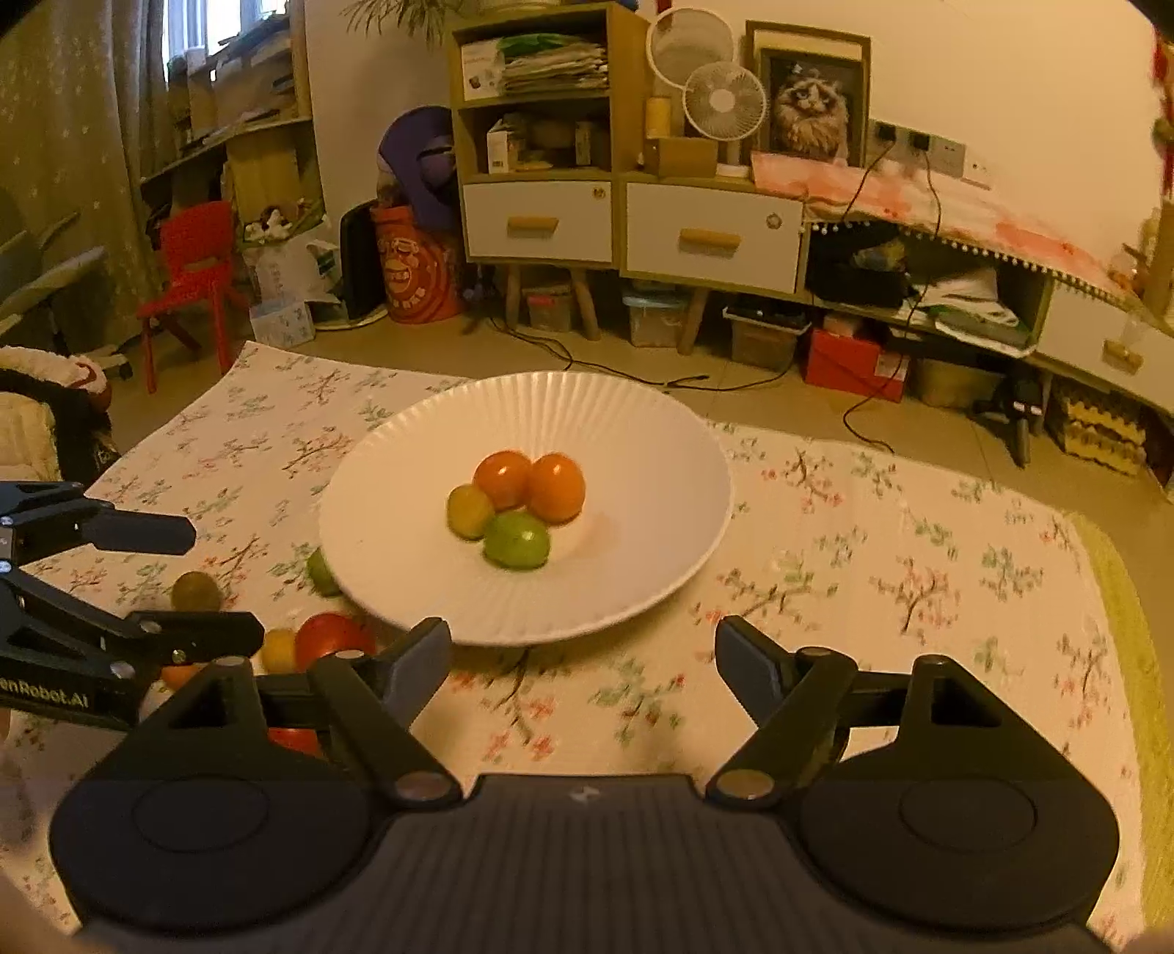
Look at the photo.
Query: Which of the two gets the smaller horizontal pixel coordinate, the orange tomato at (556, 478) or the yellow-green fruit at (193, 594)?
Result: the yellow-green fruit
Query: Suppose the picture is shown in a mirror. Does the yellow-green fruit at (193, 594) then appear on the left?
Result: no
